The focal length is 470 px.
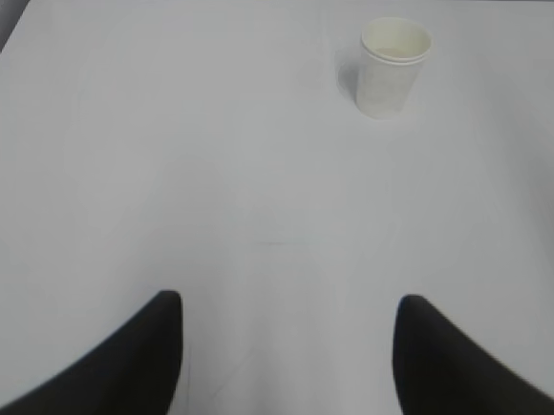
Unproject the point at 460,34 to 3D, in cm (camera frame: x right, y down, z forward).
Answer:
(25.0, -23.5, 63.1)

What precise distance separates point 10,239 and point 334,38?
1.465ft

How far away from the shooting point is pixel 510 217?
0.440 m

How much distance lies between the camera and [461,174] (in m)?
0.474

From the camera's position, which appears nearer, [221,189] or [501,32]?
[221,189]

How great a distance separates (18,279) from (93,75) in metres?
0.269

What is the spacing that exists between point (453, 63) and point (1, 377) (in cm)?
57.5

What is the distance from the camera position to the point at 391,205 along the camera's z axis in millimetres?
448

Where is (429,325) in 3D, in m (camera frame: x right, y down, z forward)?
(0.031, 0.024, 0.097)

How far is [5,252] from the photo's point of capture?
40.9cm

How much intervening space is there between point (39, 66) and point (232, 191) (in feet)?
1.001

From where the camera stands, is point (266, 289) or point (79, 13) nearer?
point (266, 289)

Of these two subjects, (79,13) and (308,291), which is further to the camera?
(79,13)

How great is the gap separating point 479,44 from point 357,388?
1.608ft

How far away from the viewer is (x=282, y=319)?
378 mm

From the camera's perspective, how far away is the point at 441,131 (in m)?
0.513

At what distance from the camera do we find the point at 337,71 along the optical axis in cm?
57.4

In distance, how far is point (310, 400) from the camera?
1.118 ft

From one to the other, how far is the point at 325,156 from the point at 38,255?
0.920 ft

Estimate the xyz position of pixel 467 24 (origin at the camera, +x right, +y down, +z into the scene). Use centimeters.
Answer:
(26.6, -25.6, 64.6)

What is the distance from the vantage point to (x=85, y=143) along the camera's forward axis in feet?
1.603
